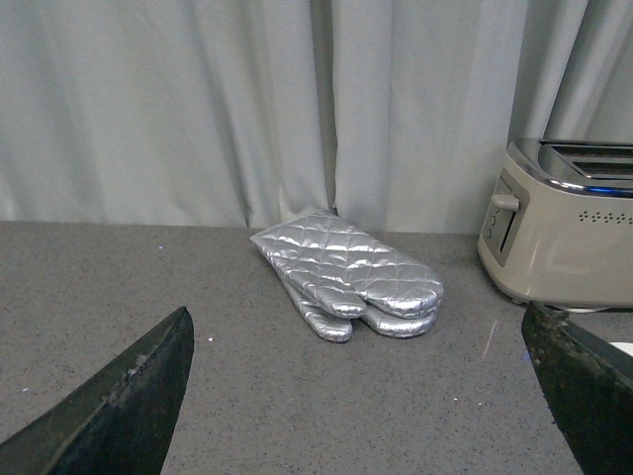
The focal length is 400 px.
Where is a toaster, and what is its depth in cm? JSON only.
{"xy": [555, 244], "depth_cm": 46.5}
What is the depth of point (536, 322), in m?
0.09
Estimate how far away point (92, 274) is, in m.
0.56
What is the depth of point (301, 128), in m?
0.58
